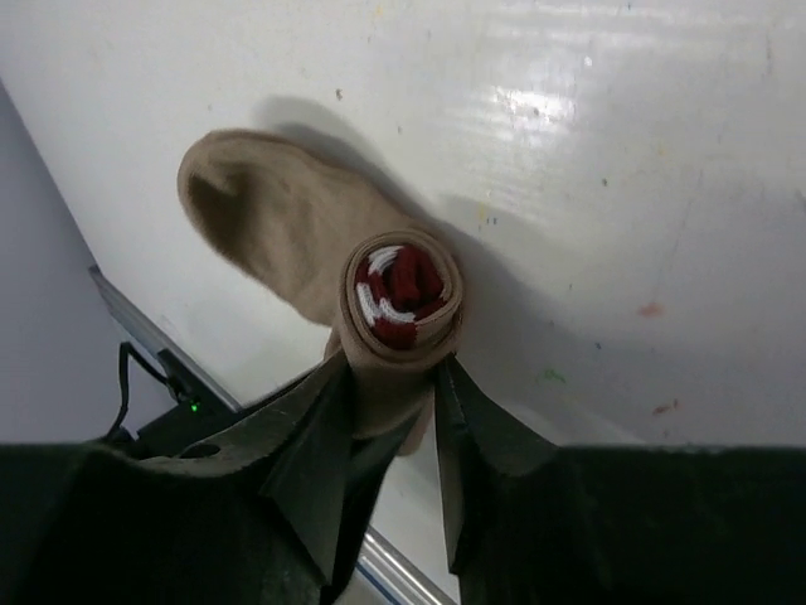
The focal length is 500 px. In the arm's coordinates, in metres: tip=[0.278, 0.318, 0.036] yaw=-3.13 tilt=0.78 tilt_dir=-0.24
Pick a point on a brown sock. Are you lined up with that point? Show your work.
Brown sock: at (295, 219)
Going straight down, the gripper lands at: (395, 361)
Error right in the picture ≈ -0.064 m
Error up in the picture ≈ 0.017 m
Picture right, in the arm's axes = (cos(yaw), sin(yaw)) = (cos(-3.13), sin(-3.13)) = (-1.000, -0.012)
Picture up, in the arm's axes = (-sin(yaw), cos(yaw)) = (0.012, -1.000)
Move = error right · picture right + error up · picture up = -0.064 · (-1.000, -0.012) + 0.017 · (0.012, -1.000) = (0.064, -0.016) m
Goal = tip + move = (0.278, 0.318) + (0.064, -0.016) = (0.342, 0.302) m
Distance to move = √(0.064² + (-0.016)²) = 0.066 m
Lined up (within 0.02 m)? 0.066 ≥ 0.02, so no
